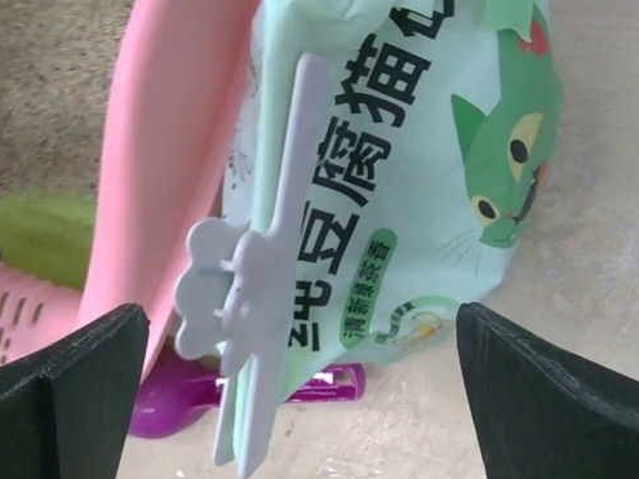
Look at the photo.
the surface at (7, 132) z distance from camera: 40.3cm
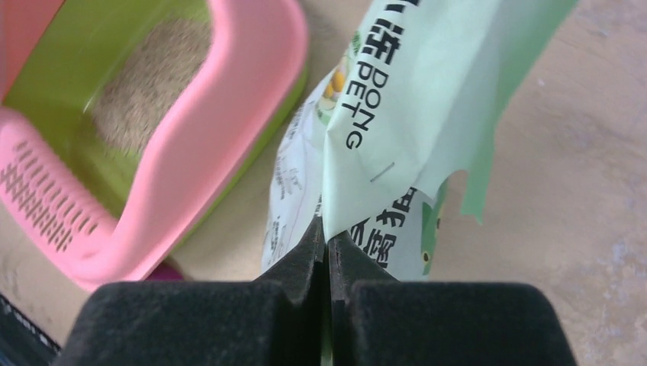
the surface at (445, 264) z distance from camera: 33.2cm
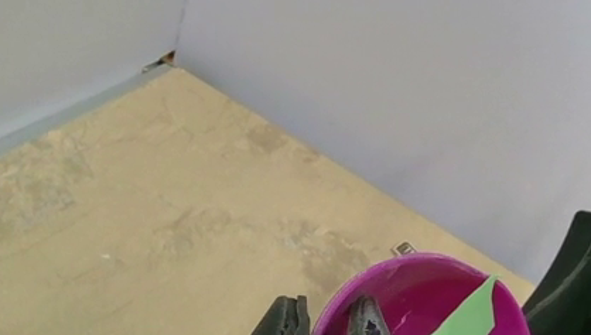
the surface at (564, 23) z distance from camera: 56.9cm
